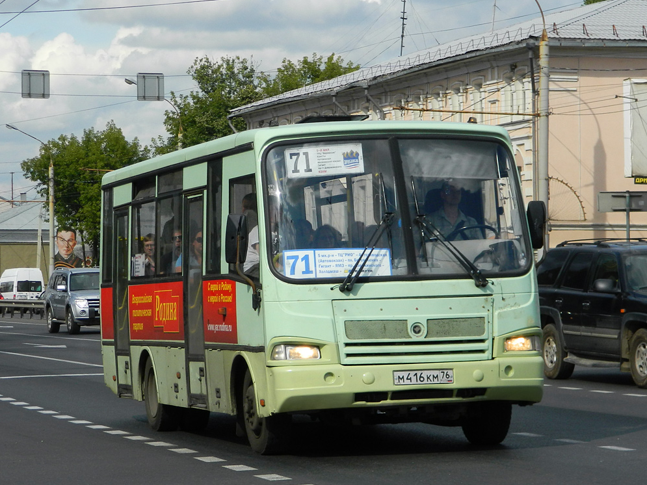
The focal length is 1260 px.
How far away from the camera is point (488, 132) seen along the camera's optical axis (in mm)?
9948

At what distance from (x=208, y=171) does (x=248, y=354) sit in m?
1.93

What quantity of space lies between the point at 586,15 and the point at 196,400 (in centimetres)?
4058

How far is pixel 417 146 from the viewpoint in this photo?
973 cm

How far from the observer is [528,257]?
9.73m

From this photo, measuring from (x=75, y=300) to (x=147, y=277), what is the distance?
26601 mm

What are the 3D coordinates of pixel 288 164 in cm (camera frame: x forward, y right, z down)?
(955, -27, -59)

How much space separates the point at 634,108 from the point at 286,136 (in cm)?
3871

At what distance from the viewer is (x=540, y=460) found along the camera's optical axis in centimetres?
928

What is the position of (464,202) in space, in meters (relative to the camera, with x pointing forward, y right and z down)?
(9.65, 1.08, -0.31)

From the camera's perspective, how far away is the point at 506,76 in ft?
151

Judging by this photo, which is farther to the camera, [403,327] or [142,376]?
[142,376]

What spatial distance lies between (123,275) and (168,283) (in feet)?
5.49

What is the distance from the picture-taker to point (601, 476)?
8.41 meters

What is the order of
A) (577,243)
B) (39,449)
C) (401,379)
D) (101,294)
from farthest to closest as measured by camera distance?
(577,243) → (101,294) → (39,449) → (401,379)

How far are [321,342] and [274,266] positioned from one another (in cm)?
68

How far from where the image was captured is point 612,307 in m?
16.8

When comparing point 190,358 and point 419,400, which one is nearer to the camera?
point 419,400

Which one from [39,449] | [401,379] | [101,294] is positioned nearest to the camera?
[401,379]

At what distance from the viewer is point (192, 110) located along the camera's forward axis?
76.5m

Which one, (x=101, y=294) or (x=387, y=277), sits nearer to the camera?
(x=387, y=277)

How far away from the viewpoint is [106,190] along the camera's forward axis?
14.2 m

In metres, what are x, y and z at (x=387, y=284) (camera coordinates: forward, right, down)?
(9.27, 0.48, 0.31)
